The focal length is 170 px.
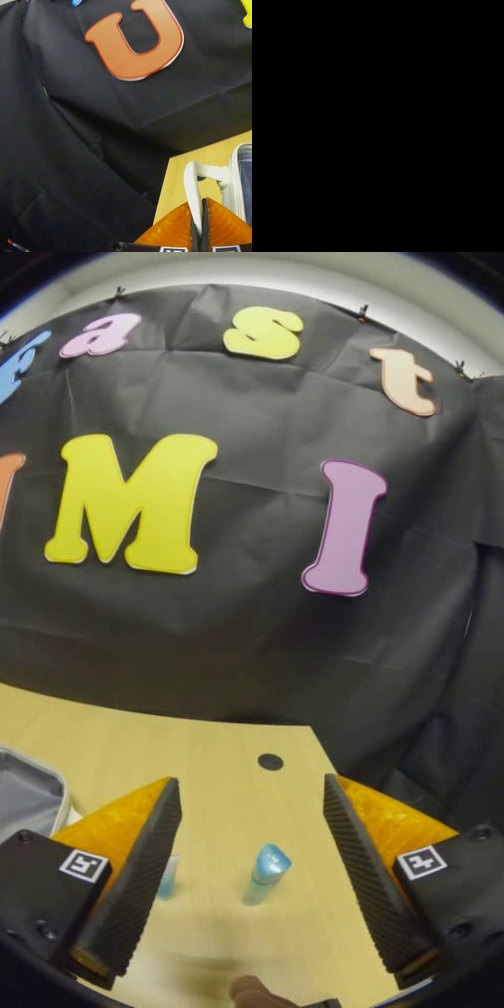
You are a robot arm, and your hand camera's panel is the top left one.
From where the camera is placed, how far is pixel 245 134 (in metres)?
0.417

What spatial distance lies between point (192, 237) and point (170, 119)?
44.7 cm

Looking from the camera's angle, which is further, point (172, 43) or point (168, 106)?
point (168, 106)

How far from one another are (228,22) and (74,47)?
0.479m

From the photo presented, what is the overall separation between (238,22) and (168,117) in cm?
37.4

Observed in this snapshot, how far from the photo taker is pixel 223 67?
1.210 ft

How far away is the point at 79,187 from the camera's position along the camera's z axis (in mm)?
522

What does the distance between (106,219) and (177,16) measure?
0.752 m

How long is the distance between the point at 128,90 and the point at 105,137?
0.206 metres

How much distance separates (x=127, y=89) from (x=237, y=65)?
1.070 feet

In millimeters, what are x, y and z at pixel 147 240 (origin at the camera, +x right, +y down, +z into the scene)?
(4, 75, 79)

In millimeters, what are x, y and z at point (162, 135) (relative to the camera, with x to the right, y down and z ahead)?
(118, 33, 534)

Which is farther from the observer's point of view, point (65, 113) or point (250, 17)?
point (65, 113)

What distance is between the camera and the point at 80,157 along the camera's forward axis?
1.820 ft

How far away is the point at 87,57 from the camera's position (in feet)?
1.670

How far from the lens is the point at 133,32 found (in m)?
0.426

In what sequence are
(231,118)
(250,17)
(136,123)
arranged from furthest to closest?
1. (136,123)
2. (231,118)
3. (250,17)

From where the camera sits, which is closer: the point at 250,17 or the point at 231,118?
the point at 250,17

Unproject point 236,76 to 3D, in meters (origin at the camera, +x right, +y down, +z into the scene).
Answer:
(0.281, -0.160, 0.362)

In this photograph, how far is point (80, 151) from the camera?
1.844ft

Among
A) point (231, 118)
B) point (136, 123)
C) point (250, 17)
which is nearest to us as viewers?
point (250, 17)

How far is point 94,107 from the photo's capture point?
0.554 metres

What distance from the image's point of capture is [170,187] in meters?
0.439
